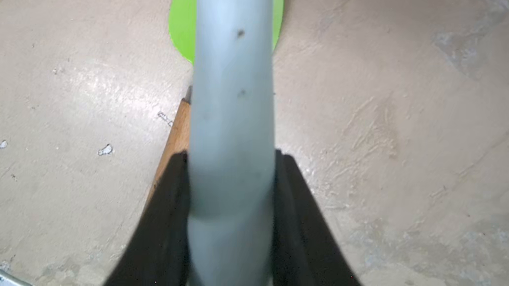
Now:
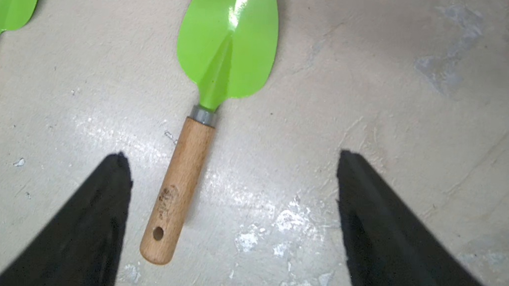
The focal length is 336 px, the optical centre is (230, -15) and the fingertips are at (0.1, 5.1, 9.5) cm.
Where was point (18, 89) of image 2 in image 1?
out of view
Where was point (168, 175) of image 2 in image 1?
[163, 159]
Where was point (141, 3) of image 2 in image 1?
out of view
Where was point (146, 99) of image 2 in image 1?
[136, 78]
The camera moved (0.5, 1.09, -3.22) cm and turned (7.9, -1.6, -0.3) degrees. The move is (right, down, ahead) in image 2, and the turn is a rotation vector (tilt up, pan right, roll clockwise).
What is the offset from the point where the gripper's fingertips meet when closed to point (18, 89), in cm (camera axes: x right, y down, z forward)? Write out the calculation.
Match in image 1: out of view, so can't triangulate
Depth ≈ 27.6 cm
Right of the camera ≈ -17.4 cm
Down from the camera ≈ 7.9 cm
From the fingertips = (right, down, depth) - fingertips = (-17.4, 7.9, 27.6) - (0.1, 5.1, 9.5) = (-17.5, 2.8, 18.1) cm
Between the fingers? no
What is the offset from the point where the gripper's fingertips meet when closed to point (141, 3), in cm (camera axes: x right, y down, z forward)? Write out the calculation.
Match in image 1: out of view, so can't triangulate
Depth ≈ 27.0 cm
Right of the camera = (x - centre x) * depth / focal length = (141 - 230) * 27.0 / 336 = -7.2 cm
Down from the camera = (y - centre y) * depth / focal length = (3 - (-15)) * 27.0 / 336 = 1.4 cm
From the fingertips = (right, down, depth) - fingertips = (-7.2, 1.4, 27.0) - (0.1, 5.1, 9.5) = (-7.3, -3.7, 17.5) cm
Between the fingers? no
